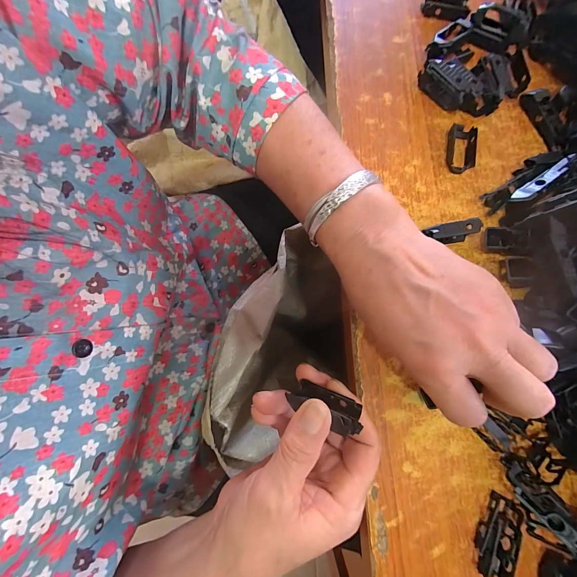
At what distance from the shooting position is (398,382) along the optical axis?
0.758ft

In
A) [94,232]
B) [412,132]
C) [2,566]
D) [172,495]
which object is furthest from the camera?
[172,495]

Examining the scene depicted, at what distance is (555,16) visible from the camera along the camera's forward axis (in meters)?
0.30

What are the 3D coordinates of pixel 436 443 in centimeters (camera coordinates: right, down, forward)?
(11.5, 12.0, 22.2)

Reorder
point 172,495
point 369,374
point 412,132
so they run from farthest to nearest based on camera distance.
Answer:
point 172,495 → point 412,132 → point 369,374

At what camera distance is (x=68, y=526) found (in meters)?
0.17

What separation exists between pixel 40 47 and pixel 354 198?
0.18 meters

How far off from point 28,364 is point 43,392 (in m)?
0.02

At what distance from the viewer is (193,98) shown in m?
0.21

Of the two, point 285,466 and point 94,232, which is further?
point 94,232

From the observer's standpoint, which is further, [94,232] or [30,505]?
[94,232]

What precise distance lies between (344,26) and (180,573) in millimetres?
491

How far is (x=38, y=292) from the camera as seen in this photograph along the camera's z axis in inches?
6.74

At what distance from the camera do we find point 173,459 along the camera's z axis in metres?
0.32

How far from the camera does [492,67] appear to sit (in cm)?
27.8

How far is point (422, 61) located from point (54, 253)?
0.37m

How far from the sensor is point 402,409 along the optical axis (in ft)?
0.74

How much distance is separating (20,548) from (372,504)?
0.691ft

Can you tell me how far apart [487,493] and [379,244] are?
209 mm

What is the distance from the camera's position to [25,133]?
15.7 cm

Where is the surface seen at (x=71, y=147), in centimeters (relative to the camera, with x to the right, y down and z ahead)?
(-13.8, -9.0, 18.1)

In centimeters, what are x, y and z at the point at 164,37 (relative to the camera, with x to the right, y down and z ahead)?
(-7.8, -15.8, 18.0)

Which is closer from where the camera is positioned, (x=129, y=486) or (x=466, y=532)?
(x=466, y=532)
